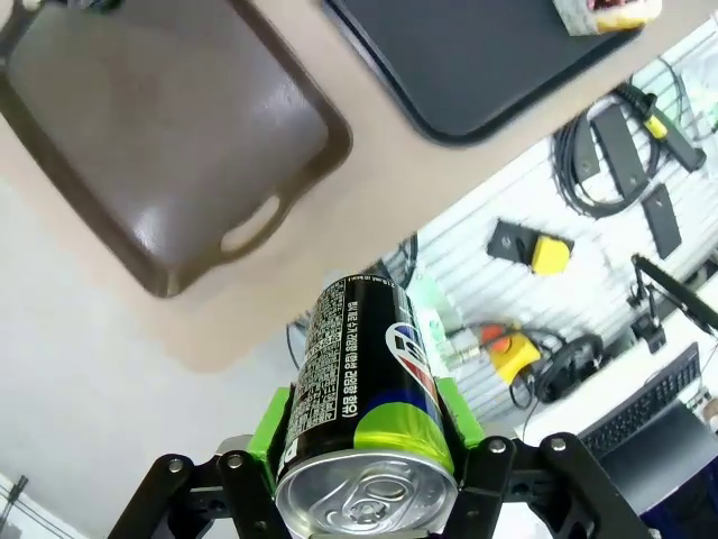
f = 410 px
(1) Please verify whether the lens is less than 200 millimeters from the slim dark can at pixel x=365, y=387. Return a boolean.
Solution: true
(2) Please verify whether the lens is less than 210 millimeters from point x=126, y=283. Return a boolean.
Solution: false
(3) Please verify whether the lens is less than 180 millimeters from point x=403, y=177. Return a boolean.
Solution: false
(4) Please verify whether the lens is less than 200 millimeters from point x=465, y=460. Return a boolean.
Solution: true
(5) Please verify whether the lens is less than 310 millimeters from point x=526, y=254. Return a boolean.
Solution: false
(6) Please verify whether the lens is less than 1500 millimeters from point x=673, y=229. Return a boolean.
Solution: true
